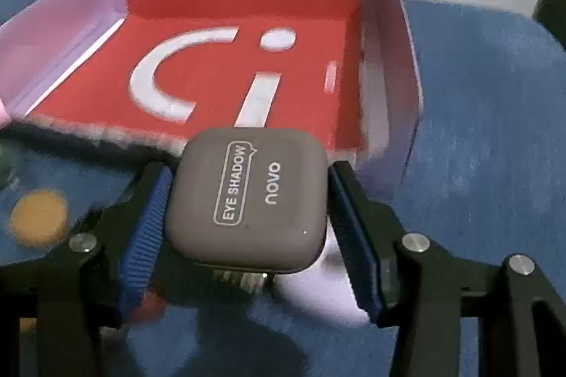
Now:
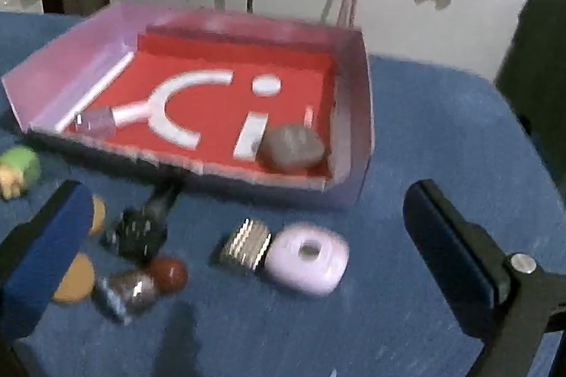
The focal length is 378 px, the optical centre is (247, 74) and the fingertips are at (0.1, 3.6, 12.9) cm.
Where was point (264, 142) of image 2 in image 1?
[275, 108]
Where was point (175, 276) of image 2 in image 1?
[149, 300]
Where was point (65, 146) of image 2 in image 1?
[22, 131]
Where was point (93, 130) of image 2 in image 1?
[59, 109]
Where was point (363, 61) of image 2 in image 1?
out of view
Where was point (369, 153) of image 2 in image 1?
[416, 112]
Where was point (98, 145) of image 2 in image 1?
[57, 125]
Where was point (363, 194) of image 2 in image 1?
[410, 167]
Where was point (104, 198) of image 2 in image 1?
[68, 195]
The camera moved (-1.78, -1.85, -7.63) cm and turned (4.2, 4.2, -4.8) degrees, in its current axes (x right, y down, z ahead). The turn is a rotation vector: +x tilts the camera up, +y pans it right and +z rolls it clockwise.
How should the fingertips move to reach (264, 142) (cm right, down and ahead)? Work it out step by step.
In image 1: (275, 108)
Lens distortion: small
Without the rotation = (275, 108) rotated by (-4.2, -4.2, 4.8) degrees = (243, 137)
Disparity in x = 243 − 264 = -21 px
Pixels from centre = 243 − 247 = -4 px
Depth = (focal length × move right − pixels from centre × move ahead) ÷ disparity = (378 × (-1.78) − (-4) × (-7.63)) ÷ (-21) = (-672.84 − 30.52) ÷ (-21) = -703.36 ÷ (-21) = 33.5 cm
Right of the camera = (x − centre x) × depth ÷ focal length = (264 − 247) × 33.5 ÷ 378 = 1.5 cm
Down from the camera = (y − centre y) × depth ÷ focal length = (142 − 74) × 33.5 ÷ 378 = 6.0 cm
From the fingertips = (right, down, depth) − fingertips = (1.5, 6.0, 33.5) − (0.1, 3.6, 12.9) = (1.4, 2.4, 20.6) cm
Between the fingers? no
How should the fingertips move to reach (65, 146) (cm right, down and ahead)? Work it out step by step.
In image 1: (22, 131)
Lens distortion: too large to triangulate
Estimated depth ≈ 29.6 cm
Right of the camera ≈ -15.7 cm
Down from the camera ≈ 6.2 cm
From the fingertips = (right, down, depth) − fingertips = (-15.7, 6.2, 29.6) − (0.1, 3.6, 12.9) = (-15.8, 2.6, 16.7) cm
Between the fingers? no
